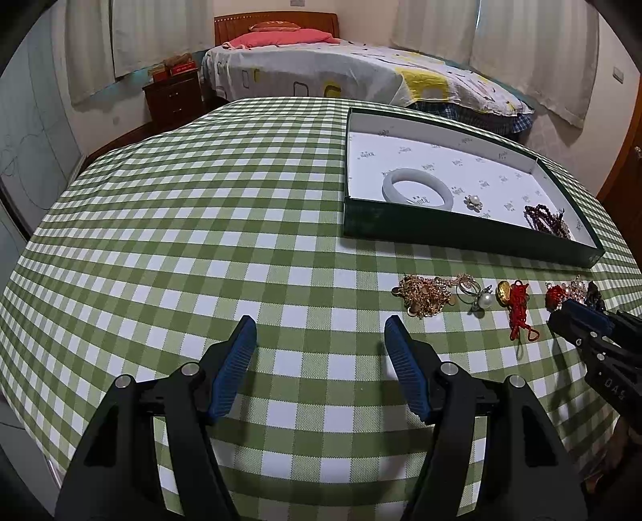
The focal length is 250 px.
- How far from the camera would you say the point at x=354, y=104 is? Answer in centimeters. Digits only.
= 45.4
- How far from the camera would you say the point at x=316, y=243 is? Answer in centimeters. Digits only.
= 18.0
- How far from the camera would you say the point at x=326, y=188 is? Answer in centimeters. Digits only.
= 22.3
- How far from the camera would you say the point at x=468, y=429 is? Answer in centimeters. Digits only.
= 4.8
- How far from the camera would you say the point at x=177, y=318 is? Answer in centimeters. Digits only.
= 13.7
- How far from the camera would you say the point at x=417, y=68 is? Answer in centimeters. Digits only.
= 53.4
